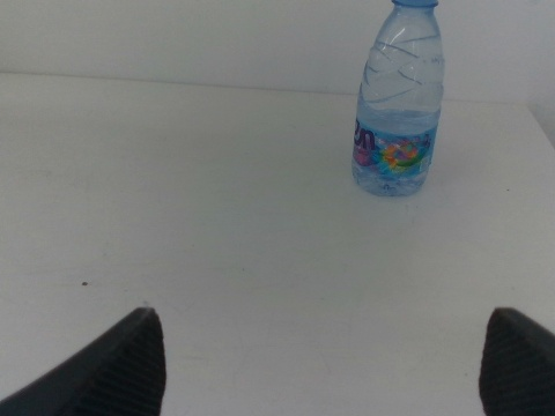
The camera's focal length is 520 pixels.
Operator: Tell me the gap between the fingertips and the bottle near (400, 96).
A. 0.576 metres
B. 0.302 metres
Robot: B
